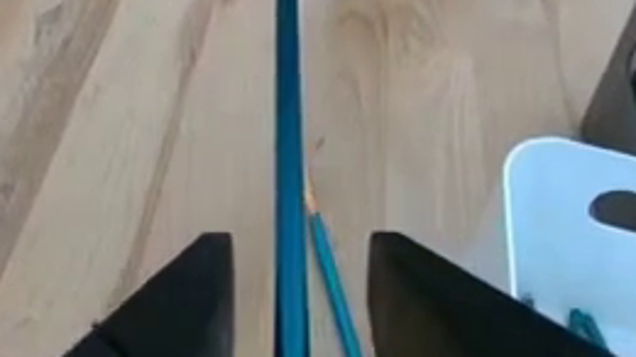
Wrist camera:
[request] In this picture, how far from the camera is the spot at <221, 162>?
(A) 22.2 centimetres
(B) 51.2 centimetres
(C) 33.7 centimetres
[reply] C
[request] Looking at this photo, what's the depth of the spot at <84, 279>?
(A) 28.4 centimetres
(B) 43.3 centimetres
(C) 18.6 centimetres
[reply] A
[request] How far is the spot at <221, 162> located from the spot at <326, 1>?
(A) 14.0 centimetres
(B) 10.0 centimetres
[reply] A
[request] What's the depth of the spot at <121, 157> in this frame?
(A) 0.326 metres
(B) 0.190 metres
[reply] A
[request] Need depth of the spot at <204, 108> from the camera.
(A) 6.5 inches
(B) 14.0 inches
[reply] B
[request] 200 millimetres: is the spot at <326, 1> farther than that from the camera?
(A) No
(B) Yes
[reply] B
